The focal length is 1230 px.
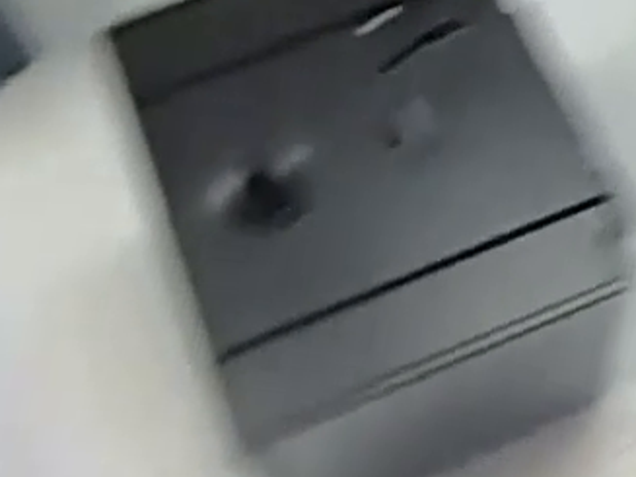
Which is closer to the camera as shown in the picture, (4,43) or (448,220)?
(448,220)

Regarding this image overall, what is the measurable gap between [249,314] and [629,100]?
0.942 feet

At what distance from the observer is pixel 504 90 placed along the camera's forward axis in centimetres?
39.5

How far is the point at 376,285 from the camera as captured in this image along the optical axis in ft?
1.258

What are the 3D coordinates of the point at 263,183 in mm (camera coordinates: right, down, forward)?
(-17, -17, 395)

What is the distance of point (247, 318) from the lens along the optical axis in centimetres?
37.8

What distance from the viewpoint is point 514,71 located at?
0.397m

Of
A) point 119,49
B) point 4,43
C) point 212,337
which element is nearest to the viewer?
point 212,337

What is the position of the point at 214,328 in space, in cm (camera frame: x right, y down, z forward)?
(-3.0, 2.6, 37.7)

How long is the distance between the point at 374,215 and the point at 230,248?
0.148ft

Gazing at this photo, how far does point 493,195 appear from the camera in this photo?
38.4 centimetres

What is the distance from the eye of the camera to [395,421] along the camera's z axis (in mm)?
484

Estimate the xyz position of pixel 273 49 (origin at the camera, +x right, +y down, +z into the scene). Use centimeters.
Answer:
(-1.5, -6.3, 41.7)

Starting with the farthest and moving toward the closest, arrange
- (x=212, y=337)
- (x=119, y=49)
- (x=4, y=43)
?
1. (x=4, y=43)
2. (x=119, y=49)
3. (x=212, y=337)

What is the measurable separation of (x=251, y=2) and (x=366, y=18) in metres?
0.040

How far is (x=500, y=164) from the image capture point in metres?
0.386

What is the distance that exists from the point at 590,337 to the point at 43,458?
8.92 inches

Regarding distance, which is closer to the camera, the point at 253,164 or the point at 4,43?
the point at 253,164

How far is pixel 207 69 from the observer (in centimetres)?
41.4

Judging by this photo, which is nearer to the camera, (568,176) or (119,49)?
(568,176)

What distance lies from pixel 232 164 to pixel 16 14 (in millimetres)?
236

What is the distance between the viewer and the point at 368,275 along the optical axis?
38.3 cm

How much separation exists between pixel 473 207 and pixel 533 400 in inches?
5.06
